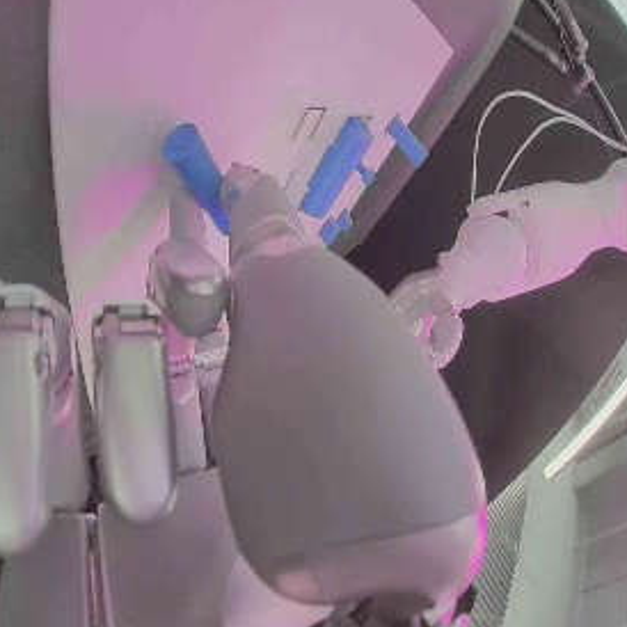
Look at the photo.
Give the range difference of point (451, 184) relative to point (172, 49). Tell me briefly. 687 mm more distance.
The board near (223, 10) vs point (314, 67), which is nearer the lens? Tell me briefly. The board near (223, 10), it seems.
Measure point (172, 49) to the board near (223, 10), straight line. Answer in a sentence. I get 20 mm.
